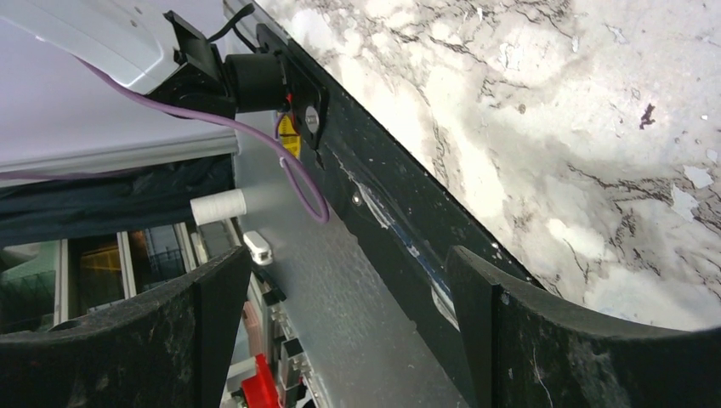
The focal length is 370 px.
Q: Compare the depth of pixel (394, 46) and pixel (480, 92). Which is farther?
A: Pixel (394, 46) is more distant.
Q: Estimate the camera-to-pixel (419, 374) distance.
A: Maybe 12.4 inches.
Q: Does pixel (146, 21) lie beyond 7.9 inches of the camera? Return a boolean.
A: True
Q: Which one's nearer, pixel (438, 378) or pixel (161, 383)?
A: Pixel (161, 383), I think.
